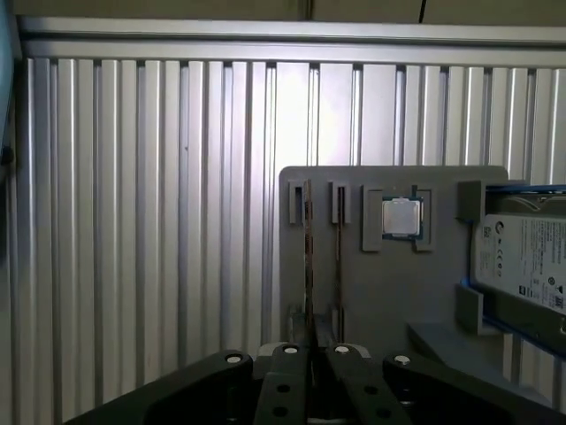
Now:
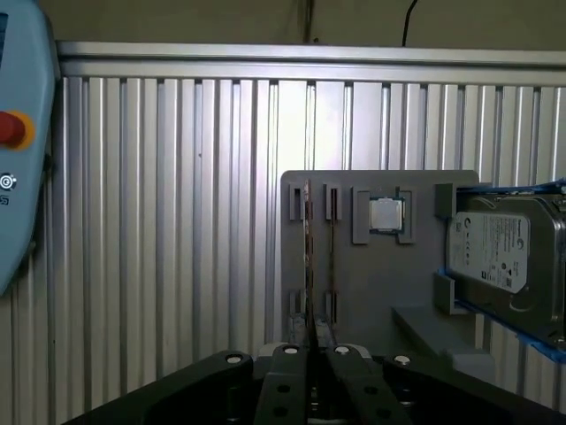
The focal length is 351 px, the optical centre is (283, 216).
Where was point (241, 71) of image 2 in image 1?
[234, 51]
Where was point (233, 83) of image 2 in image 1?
[225, 66]
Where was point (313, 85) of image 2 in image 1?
[317, 68]
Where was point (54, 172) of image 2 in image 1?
[18, 167]
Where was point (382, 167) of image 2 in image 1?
[396, 163]
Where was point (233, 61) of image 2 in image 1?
[225, 40]
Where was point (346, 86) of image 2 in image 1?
[354, 69]
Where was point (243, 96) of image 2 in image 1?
[236, 80]
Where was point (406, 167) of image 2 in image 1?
[424, 163]
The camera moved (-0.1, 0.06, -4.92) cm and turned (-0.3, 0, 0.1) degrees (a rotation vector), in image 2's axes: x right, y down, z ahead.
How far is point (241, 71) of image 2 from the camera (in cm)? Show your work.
In image 1: (234, 51)
Lens distortion: small
Without the rotation = (234, 51) rotated by (0.3, 0, -0.1) degrees = (234, 49)
Disparity in y = 49 - 71 = -22 px
Pixels from centre = 49 - 216 = -167 px
Depth = (focal length × move down - pixels from centre × move ahead) / disparity = (351 × 0.06 - (-167) × (-4.92)) / (-22) = (21.06 - 821.64) / (-22) = -800.58 / (-22) = 36.4 cm
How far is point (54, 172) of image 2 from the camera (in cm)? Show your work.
In image 1: (18, 167)
Lens distortion: small
Without the rotation = (18, 167) rotated by (0.3, 0, -0.1) degrees = (18, 166)
Disparity in x = 18 - 54 = -36 px
Pixels from centre = 18 - 283 = -265 px
Depth = (focal length × move right - pixels from centre × move ahead) / disparity = (351 × (-0.1) - (-265) × (-4.92)) / (-36) = (-35.1 - 1303.8) / (-36) = -1338.9 / (-36) = 37.2 cm
